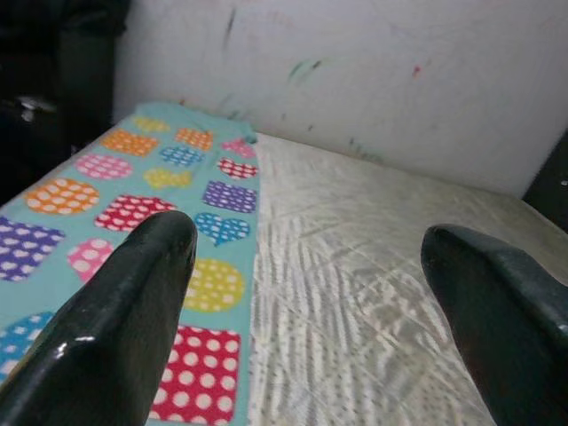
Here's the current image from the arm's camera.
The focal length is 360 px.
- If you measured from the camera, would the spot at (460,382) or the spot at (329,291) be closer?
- The spot at (460,382)
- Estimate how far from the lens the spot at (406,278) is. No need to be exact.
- 80 centimetres
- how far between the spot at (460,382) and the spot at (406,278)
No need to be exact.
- 26 centimetres
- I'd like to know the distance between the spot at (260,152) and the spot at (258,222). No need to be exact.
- 46 centimetres
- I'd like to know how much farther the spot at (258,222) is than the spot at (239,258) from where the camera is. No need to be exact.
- 14 centimetres
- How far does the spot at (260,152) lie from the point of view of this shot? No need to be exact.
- 124 centimetres
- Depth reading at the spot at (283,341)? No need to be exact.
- 56 centimetres
